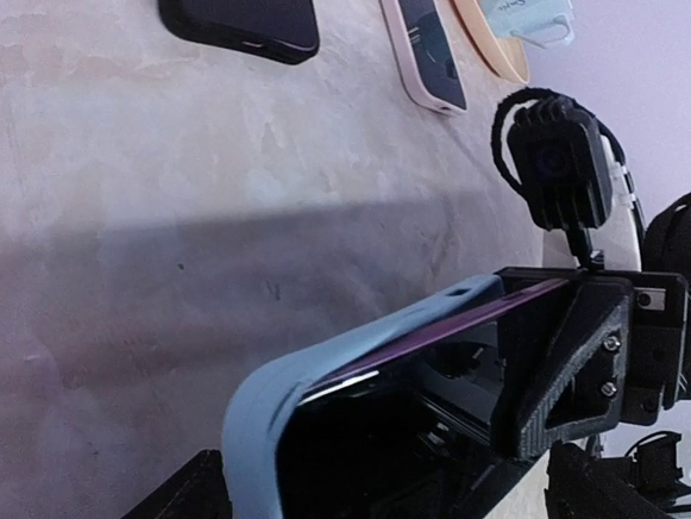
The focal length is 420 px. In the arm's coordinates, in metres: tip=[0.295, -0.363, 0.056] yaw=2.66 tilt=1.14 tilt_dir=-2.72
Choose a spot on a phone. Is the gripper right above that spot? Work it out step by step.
Phone: at (259, 17)
Spot straight below the gripper: (387, 473)
Gap right in the image ≈ -0.031 m
Gap up in the image ≈ 0.155 m
Image right, in the arm's axes = (cos(yaw), sin(yaw)) = (cos(2.66), sin(2.66)) = (-0.886, 0.463)
Image up, in the arm's axes = (-sin(yaw), cos(yaw)) = (-0.463, -0.886)
Move = gap right * image right + gap up * image up = -0.031 * (-0.886, 0.463) + 0.155 * (-0.463, -0.886) = (-0.044, -0.152) m
New position = tip + move = (0.295, -0.363) + (-0.044, -0.152) = (0.251, -0.515) m
Length of the move = sqrt((-0.044)^2 + (-0.152)^2) = 0.158 m
Lined up (within 0.02 m)? 0.158 >= 0.02, so no
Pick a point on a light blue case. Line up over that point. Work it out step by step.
Light blue case: at (263, 406)
Spot straight below the gripper: (387, 473)
Gap right in the image ≈ -0.043 m
Gap up in the image ≈ 0.016 m
Image right, in the arm's axes = (cos(yaw), sin(yaw)) = (cos(2.66), sin(2.66)) = (-0.886, 0.463)
Image up, in the arm's axes = (-sin(yaw), cos(yaw)) = (-0.463, -0.886)
Move = gap right * image right + gap up * image up = -0.043 * (-0.886, 0.463) + 0.016 * (-0.463, -0.886) = (0.031, -0.034) m
New position = tip + move = (0.295, -0.363) + (0.031, -0.034) = (0.326, -0.397) m
Length of the move = sqrt(0.031^2 + (-0.034)^2) = 0.046 m
Lined up before moving (within 0.02 m)? 0.046 >= 0.02, so no
